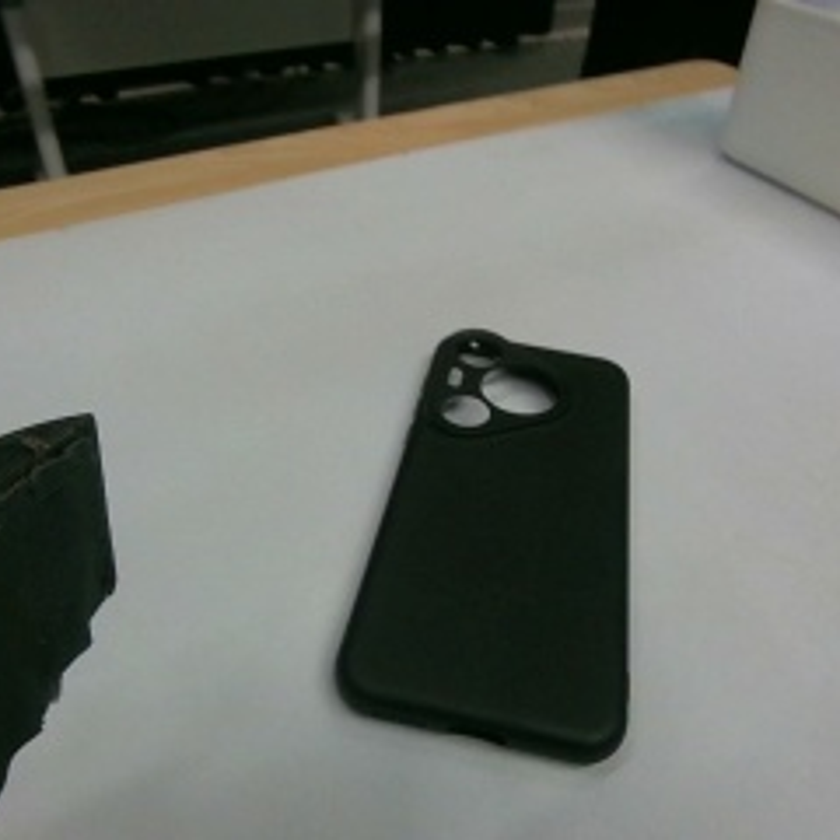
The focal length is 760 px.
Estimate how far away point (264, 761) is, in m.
0.190
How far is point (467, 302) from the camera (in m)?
0.345
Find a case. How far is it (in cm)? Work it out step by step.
Position in the image: (495, 533)
Endpoints: (387, 514), (626, 567)
Size in pixels = sqrt((626 - 387)^2 + (567 - 514)^2) = 245 px
Physical size: about 7.5 cm
Depth = focal length * physical size / size in pixels = 760 * 7.5 / 245 = 23.3 cm
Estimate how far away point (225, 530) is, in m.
0.242
